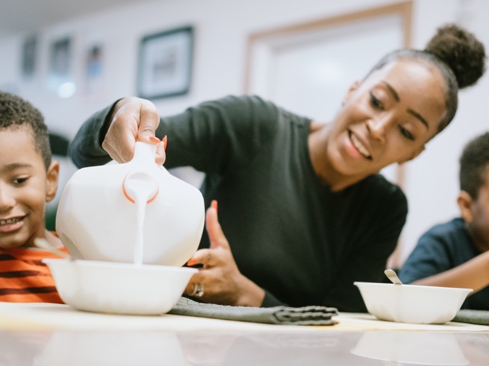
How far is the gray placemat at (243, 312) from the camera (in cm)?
56.4
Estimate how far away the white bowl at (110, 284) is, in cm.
50.5
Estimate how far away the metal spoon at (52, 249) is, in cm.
58.3
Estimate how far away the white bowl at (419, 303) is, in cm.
76.3
